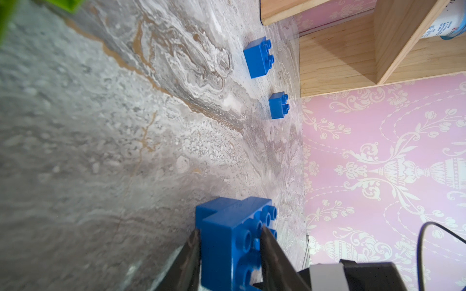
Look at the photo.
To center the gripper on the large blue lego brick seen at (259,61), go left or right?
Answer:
Right.
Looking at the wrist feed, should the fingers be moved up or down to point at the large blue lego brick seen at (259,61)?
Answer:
Up.
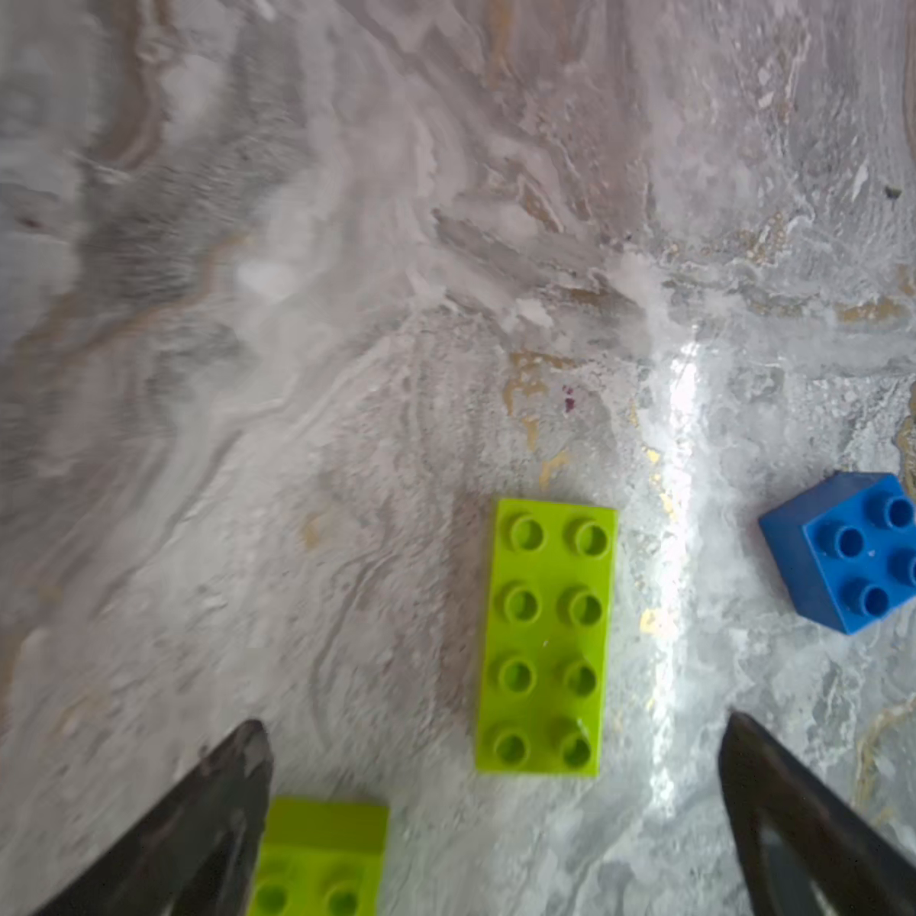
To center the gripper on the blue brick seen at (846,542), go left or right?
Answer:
Right.
